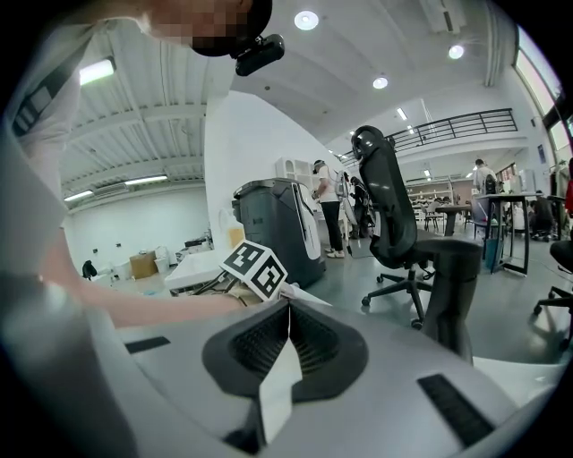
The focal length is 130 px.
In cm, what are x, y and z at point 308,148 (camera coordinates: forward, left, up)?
(304.8, -47.8, 206.2)

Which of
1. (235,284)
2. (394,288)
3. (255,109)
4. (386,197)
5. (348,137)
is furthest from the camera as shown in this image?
(348,137)

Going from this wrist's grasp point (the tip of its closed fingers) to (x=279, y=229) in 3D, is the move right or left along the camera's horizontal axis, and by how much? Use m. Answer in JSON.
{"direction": "left", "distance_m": 0.070}

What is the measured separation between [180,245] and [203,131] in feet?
11.329

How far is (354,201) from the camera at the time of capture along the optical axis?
10.377 ft

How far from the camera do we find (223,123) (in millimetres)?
1278

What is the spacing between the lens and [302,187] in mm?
1289

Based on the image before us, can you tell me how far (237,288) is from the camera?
19.2cm

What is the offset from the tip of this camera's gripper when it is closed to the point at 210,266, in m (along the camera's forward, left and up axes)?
(0.564, 0.423, -0.137)

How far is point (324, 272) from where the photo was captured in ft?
5.091

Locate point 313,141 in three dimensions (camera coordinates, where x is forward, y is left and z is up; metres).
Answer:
(3.200, -0.656, 2.404)

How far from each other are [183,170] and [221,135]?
2.854 m

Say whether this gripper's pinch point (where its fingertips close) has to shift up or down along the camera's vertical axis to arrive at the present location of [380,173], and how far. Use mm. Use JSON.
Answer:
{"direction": "up", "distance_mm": 371}

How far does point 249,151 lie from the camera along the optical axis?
217.3 cm

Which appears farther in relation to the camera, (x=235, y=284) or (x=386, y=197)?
(x=386, y=197)

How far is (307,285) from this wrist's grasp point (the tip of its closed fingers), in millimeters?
1261

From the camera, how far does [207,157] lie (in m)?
1.249

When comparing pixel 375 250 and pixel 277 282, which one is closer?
pixel 277 282

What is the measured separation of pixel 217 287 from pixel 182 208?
15.850 feet

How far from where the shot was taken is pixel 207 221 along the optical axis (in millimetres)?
4073

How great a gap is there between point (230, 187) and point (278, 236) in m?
0.825

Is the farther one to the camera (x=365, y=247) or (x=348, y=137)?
(x=348, y=137)

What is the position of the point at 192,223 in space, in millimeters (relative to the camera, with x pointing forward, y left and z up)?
(3824, 3140, 271)

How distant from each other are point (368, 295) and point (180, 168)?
15.229 feet

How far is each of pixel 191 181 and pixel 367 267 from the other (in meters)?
5.074

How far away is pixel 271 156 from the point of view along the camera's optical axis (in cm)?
245.9

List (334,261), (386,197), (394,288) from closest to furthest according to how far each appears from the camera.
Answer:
(386,197) < (394,288) < (334,261)
